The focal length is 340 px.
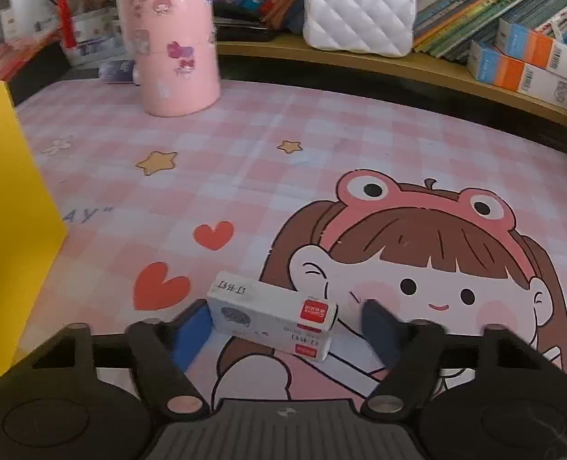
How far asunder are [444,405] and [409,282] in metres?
0.137

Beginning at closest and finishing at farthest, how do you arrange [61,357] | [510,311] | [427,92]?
[61,357], [510,311], [427,92]

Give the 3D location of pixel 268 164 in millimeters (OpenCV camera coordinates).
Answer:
(-12, -51, 261)

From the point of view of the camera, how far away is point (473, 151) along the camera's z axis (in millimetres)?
282

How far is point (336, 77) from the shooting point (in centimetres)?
38.5

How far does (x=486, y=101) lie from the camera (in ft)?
1.101

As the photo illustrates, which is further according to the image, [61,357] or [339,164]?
[339,164]

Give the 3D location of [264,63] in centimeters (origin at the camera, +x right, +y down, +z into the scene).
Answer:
(-2.3, -21.0, 39.5)

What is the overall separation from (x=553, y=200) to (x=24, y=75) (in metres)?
0.734

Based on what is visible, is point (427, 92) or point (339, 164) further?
point (427, 92)

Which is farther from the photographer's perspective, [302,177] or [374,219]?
[302,177]

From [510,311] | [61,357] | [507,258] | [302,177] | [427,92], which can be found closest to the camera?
[61,357]

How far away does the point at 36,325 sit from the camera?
15.7 centimetres

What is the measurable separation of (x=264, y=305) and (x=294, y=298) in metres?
0.013

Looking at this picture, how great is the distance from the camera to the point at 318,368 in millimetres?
150

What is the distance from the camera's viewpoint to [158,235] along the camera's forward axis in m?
0.209

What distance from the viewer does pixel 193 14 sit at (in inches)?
10.29

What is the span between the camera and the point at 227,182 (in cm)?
24.5

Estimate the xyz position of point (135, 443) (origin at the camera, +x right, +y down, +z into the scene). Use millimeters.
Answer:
(-24, 35, 44)

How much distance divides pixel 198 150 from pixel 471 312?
237 millimetres

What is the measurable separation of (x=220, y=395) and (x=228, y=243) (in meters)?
0.093

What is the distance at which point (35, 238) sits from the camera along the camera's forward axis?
0.170m

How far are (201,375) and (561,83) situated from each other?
463mm
